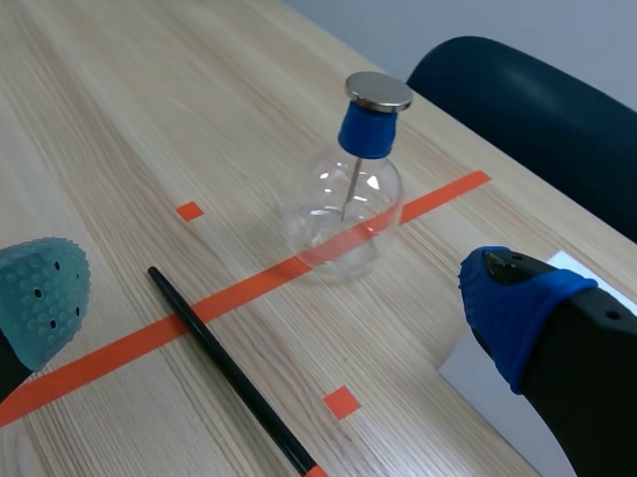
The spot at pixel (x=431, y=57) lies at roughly twenty-six inches from the camera.
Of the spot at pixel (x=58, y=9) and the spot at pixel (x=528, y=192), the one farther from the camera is the spot at pixel (x=58, y=9).
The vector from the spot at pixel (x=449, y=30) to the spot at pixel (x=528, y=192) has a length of thirteen inches.
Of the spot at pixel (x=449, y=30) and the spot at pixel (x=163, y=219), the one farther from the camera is the spot at pixel (x=449, y=30).
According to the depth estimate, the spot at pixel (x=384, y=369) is thirteen inches from the camera.
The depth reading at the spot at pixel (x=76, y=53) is twenty-two inches.
